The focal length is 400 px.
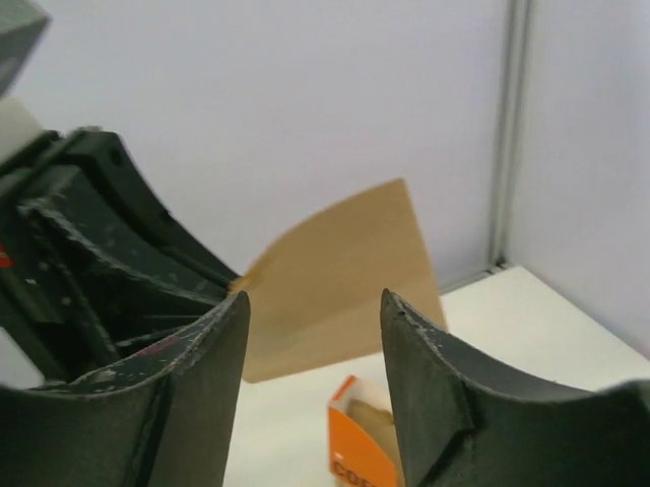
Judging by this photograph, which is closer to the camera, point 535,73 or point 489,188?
point 535,73

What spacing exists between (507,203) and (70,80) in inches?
28.71

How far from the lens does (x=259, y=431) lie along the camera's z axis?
0.59m

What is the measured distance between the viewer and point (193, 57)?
492 mm

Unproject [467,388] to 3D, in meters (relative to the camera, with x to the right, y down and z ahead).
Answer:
(0.024, 0.024, 0.067)

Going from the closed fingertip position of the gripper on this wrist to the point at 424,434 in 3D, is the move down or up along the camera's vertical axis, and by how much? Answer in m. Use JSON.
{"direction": "down", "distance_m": 0.023}

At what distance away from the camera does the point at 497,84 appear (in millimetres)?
657

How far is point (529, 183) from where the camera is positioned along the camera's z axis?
0.71 metres

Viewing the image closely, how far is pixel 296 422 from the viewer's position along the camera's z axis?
0.59 m

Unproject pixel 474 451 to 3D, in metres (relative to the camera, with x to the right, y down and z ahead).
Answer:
(0.024, 0.032, 0.062)

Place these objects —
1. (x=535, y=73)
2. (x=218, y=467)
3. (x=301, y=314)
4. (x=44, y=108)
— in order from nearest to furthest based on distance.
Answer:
(x=218, y=467) → (x=301, y=314) → (x=44, y=108) → (x=535, y=73)

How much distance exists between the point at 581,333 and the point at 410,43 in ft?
1.74

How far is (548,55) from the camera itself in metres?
0.59

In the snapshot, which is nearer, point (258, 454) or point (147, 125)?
point (147, 125)

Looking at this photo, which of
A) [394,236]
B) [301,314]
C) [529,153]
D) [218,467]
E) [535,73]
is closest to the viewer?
[218,467]

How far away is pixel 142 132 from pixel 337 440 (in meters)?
0.46

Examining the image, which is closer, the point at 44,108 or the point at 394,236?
the point at 394,236

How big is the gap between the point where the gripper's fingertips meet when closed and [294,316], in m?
0.03

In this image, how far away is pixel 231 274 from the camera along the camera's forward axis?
18.2 cm

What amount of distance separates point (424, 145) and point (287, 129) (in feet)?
0.78

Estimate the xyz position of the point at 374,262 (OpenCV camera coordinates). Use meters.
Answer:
(0.020, 0.006, 0.159)

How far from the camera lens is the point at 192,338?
0.316ft

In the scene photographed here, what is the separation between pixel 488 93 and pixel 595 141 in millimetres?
182

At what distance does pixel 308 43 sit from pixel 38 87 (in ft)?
1.08

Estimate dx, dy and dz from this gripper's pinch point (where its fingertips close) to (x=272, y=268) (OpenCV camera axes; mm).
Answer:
(-17, -12, 11)

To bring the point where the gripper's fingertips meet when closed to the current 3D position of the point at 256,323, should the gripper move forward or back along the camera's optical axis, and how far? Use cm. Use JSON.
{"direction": "forward", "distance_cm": 2.7}

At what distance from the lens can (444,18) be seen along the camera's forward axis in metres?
0.57
